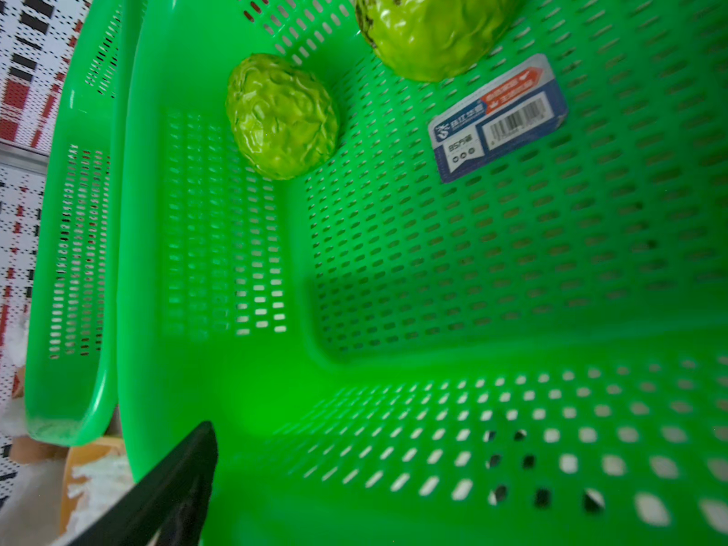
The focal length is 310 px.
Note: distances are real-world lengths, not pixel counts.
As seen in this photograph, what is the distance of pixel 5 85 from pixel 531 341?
0.700 m

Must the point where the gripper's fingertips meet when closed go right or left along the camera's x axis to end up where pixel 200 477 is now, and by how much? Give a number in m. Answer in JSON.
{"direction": "left", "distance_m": 0.042}

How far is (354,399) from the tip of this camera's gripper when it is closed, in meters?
0.073

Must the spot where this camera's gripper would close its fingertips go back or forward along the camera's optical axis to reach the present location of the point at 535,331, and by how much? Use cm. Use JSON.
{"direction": "forward", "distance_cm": 3.8}

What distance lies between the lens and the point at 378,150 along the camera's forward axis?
189mm

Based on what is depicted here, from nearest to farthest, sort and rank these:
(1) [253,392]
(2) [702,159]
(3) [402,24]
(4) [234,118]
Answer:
(2) [702,159], (3) [402,24], (1) [253,392], (4) [234,118]

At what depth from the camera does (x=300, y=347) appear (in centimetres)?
20.0

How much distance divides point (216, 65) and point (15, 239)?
2.138 ft

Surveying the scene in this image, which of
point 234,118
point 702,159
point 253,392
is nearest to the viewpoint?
point 702,159

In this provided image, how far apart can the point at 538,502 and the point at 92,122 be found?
1.782 ft

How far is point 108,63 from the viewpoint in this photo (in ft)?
1.076

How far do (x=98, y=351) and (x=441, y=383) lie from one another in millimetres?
387

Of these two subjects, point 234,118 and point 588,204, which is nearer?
point 588,204

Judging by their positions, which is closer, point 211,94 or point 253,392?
point 253,392

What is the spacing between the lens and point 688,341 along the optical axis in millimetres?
108

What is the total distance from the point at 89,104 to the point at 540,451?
1.762ft

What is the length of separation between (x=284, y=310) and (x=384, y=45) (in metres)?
0.153

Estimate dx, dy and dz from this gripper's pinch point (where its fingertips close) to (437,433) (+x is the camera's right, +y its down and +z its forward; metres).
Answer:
(0.031, 0.005, 0.019)

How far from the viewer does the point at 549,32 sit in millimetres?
139

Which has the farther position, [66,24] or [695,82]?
[66,24]

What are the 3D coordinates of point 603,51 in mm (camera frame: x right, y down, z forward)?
(96, -83, 128)

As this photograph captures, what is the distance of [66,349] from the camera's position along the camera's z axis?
1.031 feet

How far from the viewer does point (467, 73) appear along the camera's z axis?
0.159m

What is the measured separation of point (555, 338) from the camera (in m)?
0.130

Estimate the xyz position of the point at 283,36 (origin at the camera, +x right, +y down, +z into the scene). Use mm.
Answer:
(-53, -144, 195)

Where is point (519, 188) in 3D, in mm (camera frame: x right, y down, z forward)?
(69, -35, 142)

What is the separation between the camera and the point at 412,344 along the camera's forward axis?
0.540 ft
